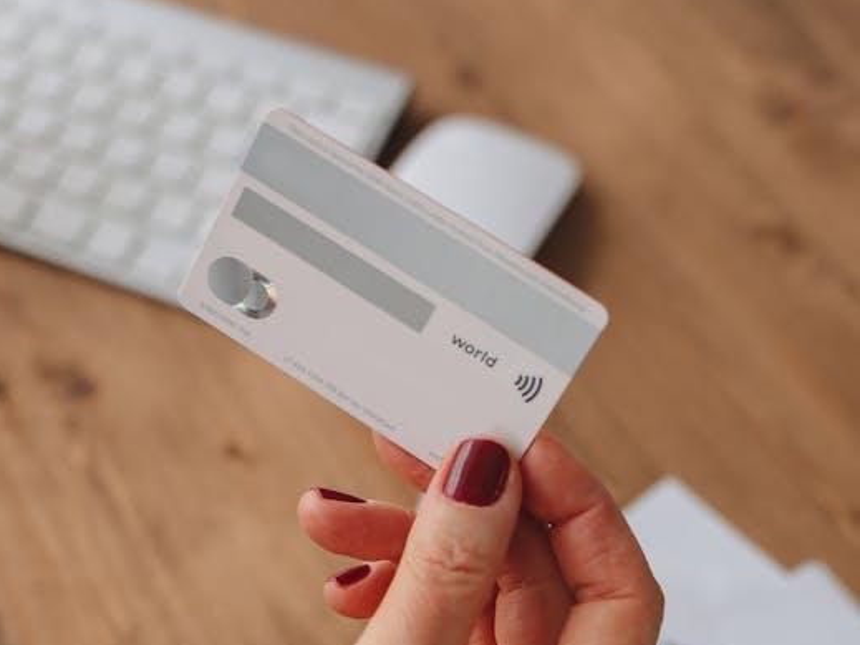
what is distance of the white credit card near <386, 297> to the camera
Answer: Roughly 0.526 m.
what depth is the white wireless keyboard at
Answer: Roughly 0.737 m.
Find the distance between the white computer mouse and the camera.
Answer: Roughly 0.702 m.
how about point <708, 587>, is it farther than 0.92 m from the camera
Answer: No.
